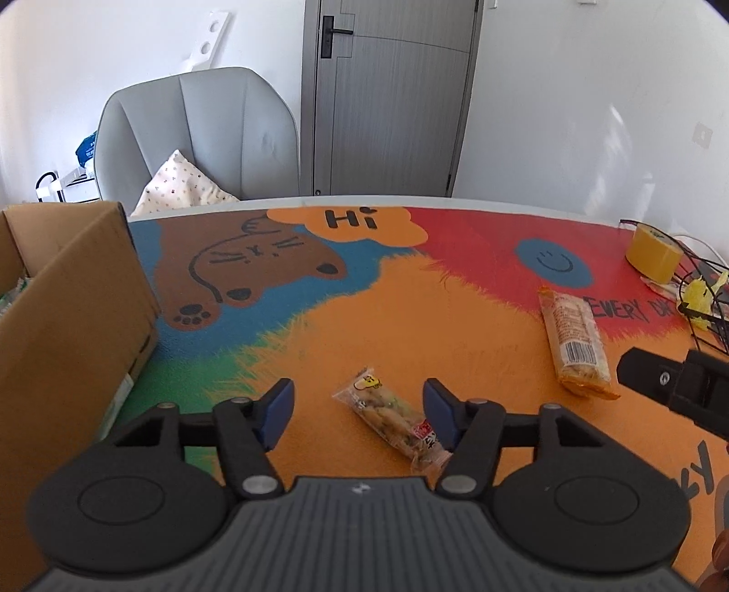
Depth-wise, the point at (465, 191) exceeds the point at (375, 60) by 346 millimetres.
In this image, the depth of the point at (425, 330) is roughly 225 millimetres.
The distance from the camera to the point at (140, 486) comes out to 50 millimetres.
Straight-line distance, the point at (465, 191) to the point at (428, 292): 1622 millimetres.
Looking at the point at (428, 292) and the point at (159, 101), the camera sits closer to the point at (428, 292).
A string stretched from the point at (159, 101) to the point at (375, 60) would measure 1191 millimetres.
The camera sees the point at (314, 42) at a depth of 1231 millimetres.
